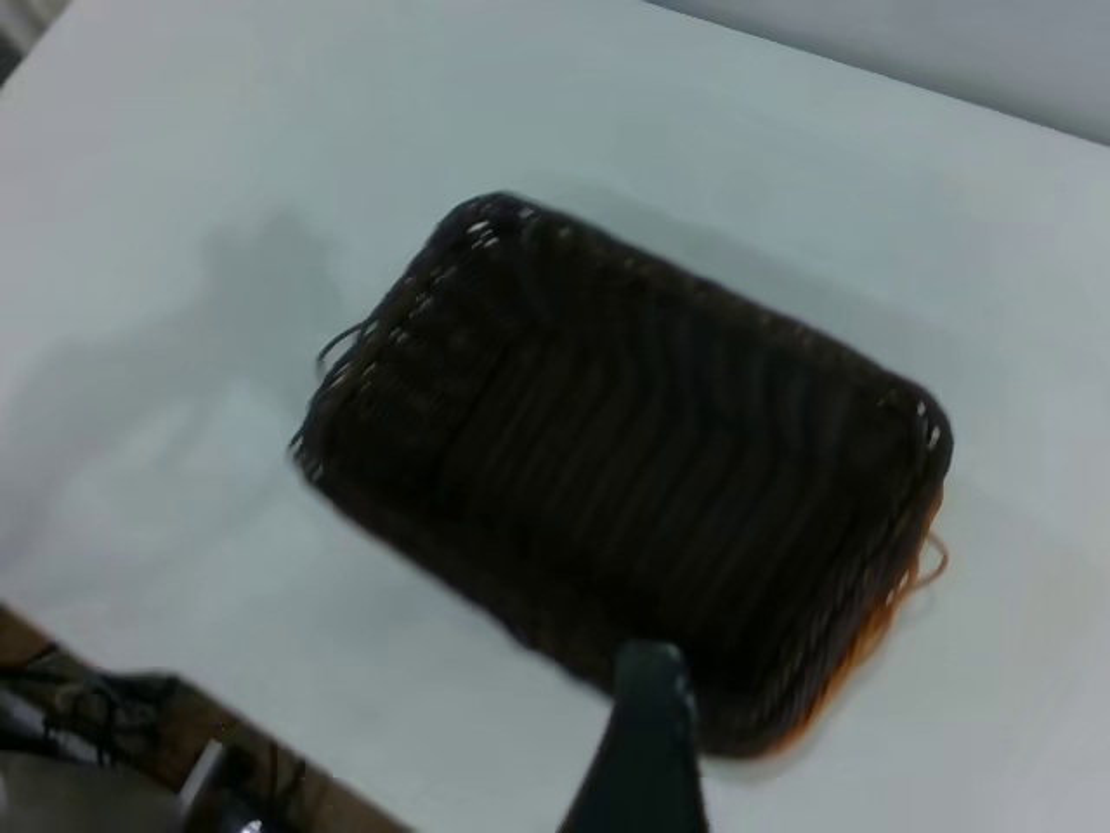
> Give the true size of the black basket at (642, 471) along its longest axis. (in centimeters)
32.6cm
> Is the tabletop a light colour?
Yes, the tabletop is white or pale grey.
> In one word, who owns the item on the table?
Unknown
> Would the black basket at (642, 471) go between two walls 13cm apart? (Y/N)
N
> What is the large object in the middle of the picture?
It is a dark, rectangular woven basket.
